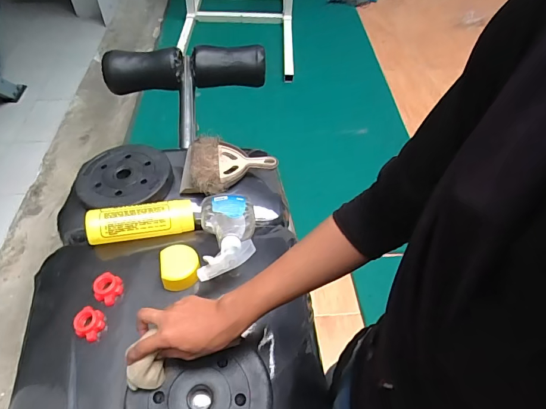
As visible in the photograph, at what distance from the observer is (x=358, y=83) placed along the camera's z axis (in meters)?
1.98

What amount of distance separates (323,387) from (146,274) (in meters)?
0.32

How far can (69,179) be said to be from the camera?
1540mm

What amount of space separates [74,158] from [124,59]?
699 mm

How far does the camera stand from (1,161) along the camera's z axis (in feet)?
6.22

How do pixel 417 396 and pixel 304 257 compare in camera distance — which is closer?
pixel 417 396

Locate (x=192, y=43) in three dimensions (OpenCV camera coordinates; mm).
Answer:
(-500, -995, 2341)

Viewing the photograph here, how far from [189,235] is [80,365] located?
10.23 inches

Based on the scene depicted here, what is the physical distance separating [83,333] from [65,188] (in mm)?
1176

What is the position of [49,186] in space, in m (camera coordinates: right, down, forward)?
(-0.904, -0.071, 1.500)

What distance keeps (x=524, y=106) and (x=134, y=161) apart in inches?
27.26

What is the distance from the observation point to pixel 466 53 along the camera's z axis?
216.4cm

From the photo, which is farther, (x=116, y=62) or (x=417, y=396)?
(x=116, y=62)

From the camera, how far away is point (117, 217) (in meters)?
0.64

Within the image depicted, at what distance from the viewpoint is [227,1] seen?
92.32 inches

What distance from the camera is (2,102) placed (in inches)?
85.13

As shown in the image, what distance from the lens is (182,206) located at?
0.69 meters

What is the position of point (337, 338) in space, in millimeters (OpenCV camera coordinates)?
(202, 427, 1227)

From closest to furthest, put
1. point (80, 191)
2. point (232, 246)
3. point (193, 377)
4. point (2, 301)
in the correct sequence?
point (193, 377) < point (232, 246) < point (80, 191) < point (2, 301)

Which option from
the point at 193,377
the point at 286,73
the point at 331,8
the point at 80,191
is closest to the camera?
the point at 193,377

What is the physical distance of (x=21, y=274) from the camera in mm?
1249

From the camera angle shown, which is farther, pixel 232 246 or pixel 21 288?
pixel 21 288

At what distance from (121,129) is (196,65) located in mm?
786
